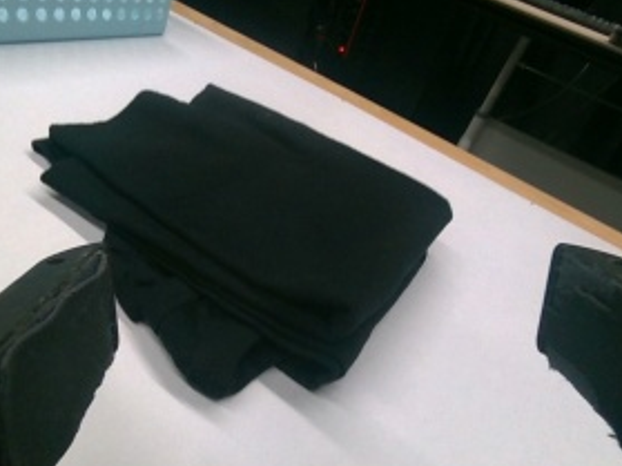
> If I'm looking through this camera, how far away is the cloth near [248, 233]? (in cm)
22.2 centimetres
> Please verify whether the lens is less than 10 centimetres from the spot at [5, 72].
no
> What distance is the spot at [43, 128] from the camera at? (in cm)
28.1 centimetres
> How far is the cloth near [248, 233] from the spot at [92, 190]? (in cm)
8.0 centimetres
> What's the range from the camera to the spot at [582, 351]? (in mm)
84 millimetres
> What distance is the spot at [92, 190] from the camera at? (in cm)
22.9 centimetres
